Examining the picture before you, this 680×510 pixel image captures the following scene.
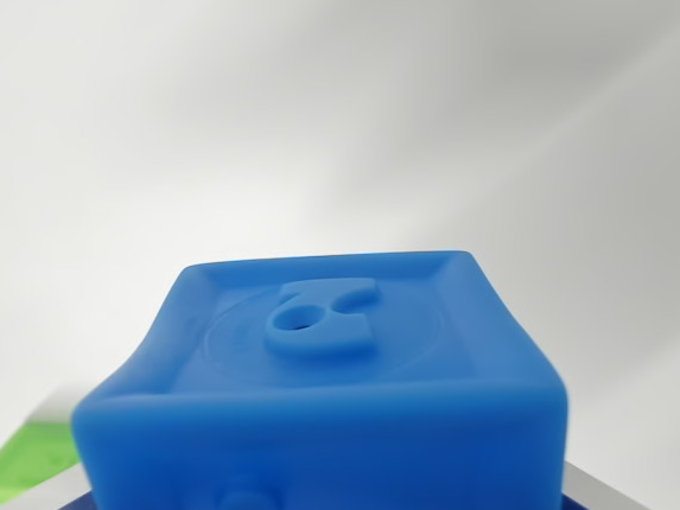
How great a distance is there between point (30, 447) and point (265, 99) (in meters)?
0.202

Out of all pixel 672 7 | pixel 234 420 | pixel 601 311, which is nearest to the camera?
pixel 234 420

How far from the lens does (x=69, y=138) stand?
0.871 feet

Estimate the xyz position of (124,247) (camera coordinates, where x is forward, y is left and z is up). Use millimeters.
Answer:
(279, 100, 4)

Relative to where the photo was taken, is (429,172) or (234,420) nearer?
(234,420)

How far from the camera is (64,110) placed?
0.860 feet

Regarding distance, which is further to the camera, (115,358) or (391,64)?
(115,358)

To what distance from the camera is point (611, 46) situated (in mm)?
251

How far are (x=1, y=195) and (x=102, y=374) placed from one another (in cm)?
9.6

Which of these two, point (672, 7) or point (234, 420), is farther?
point (672, 7)

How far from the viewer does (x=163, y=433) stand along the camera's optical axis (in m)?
0.070

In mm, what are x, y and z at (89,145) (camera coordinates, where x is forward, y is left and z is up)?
(266, 110, 48)

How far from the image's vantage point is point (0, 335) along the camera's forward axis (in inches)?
11.56

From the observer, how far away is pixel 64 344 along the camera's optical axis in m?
0.294

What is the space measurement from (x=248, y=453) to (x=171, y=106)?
21.9cm

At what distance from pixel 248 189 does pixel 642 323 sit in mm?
195

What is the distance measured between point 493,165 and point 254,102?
10.8 cm

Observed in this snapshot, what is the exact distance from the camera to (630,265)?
0.278 m

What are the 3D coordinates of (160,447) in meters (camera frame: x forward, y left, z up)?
(0.070, 0.021, -0.022)

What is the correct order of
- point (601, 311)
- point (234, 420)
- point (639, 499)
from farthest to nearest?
1. point (639, 499)
2. point (601, 311)
3. point (234, 420)

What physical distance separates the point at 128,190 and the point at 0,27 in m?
0.082

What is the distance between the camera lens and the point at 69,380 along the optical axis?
30.0cm

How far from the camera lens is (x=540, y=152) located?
0.864 feet
